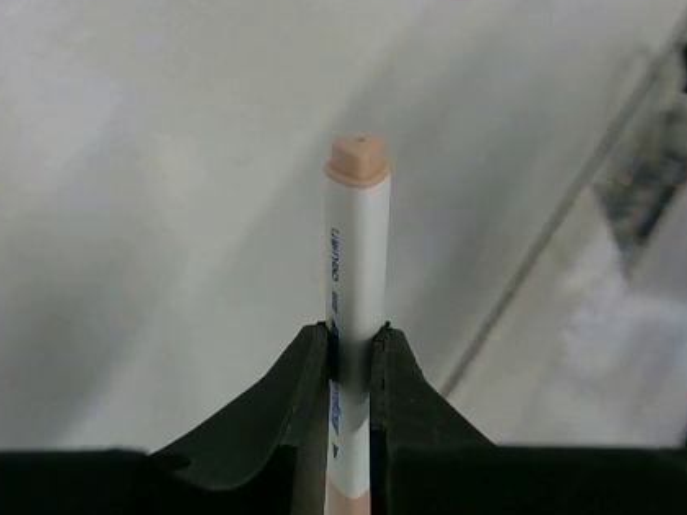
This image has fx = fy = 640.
Depth check: which is nearer the camera, pixel (228, 59) or pixel (542, 241)? pixel (228, 59)
What's the camera depth reading for pixel (210, 0) (millimetres)? Leave out the unit. 204
Distance, pixel (97, 49) to pixel (646, 332) (millimetres)? Leave out the unit. 519
Tell me how far into the scene pixel (646, 332) sits, measured from the camera. Use millimetres. Leave out the unit. 556
